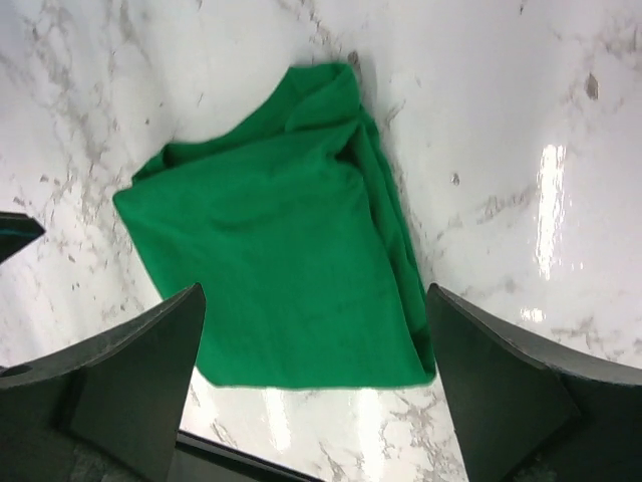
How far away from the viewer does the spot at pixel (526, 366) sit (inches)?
3.1 in
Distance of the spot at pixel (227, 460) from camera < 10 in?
no
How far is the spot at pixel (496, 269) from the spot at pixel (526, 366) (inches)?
7.3 in
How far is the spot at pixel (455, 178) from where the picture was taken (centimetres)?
24.0 cm
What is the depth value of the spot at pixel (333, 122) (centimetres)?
23.9 cm
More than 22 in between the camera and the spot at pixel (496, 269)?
no
